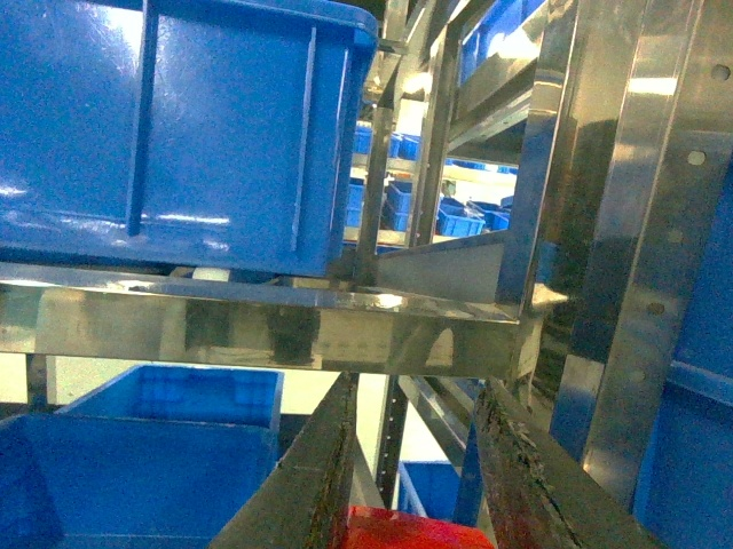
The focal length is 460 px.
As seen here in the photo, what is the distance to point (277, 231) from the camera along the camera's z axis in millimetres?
300

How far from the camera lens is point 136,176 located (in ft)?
0.91

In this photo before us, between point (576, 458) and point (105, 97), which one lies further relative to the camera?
point (576, 458)

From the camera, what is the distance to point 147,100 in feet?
0.91

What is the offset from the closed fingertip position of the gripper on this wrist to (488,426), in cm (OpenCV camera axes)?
(1.3, 0.4, -1.5)

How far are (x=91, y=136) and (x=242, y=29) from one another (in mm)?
113

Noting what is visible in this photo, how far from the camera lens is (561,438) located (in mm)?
354

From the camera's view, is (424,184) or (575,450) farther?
(424,184)

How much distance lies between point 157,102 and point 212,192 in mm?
63

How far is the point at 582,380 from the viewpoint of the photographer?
0.34 metres

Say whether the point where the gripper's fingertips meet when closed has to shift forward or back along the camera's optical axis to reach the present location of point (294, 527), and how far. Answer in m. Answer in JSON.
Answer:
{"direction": "back", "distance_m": 0.040}

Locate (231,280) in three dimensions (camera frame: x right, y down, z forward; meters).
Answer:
(-0.094, -0.004, 0.306)

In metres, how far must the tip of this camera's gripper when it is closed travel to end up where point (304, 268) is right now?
0.22

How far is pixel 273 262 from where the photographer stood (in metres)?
0.30

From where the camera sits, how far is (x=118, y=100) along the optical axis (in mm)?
276

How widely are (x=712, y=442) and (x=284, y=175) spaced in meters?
0.35

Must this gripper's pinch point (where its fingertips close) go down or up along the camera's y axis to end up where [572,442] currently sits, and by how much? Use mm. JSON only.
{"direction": "down", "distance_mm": 96}

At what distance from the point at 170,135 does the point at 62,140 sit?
0.202ft

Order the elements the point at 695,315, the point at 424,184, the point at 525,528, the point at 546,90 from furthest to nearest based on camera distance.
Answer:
the point at 424,184, the point at 695,315, the point at 546,90, the point at 525,528

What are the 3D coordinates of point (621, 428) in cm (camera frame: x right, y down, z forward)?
(18.4, 10.5, 33.7)

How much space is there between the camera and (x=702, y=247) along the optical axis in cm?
30.7

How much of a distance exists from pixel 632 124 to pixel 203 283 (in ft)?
0.97

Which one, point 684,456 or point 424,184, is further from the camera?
point 424,184

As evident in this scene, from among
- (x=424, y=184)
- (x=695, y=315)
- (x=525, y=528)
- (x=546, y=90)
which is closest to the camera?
(x=525, y=528)

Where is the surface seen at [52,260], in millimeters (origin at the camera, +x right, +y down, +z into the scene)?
(-203, -17, 290)

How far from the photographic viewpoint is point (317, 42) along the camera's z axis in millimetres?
290

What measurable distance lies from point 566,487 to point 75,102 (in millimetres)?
323
